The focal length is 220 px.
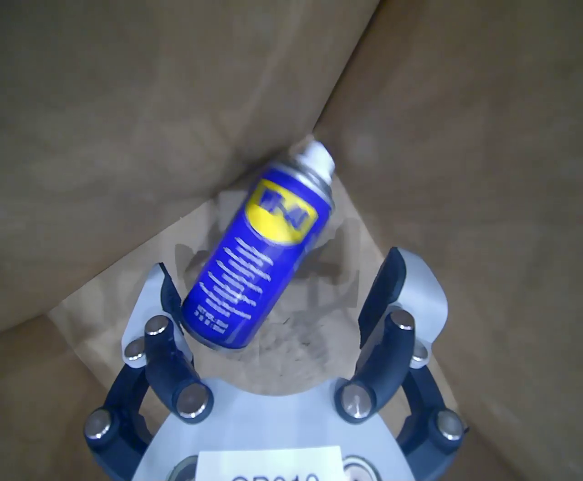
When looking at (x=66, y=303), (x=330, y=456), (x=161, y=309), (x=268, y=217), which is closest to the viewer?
(x=330, y=456)

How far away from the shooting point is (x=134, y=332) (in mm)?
84

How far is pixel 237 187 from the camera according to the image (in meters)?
0.15

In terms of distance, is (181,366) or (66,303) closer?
(181,366)

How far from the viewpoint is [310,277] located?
0.16 m

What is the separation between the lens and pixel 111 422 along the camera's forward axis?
0.206ft

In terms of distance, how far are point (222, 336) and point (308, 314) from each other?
74 mm

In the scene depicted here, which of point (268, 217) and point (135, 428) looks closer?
point (135, 428)

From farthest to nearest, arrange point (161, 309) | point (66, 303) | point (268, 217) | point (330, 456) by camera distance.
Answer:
point (66, 303) > point (268, 217) > point (161, 309) > point (330, 456)

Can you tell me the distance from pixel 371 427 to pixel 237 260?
0.08 metres

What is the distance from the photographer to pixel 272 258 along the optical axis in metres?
0.11

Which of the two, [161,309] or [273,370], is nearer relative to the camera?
[161,309]

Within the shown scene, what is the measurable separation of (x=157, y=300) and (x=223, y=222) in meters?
0.07

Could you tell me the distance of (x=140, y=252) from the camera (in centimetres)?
14.9

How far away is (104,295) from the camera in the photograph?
0.15 meters

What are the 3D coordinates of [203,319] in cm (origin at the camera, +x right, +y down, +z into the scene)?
(-4.2, 4.1, 11.3)

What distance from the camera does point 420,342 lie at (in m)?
0.08

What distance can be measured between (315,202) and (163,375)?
0.302 ft

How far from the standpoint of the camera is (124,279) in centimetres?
14.9

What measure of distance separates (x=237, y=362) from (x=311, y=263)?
9.3 centimetres

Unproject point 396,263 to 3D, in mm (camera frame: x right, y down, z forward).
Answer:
(46, 10, 91)

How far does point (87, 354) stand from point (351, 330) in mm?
188

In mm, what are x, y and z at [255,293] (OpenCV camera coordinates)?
(-15, 28, 114)
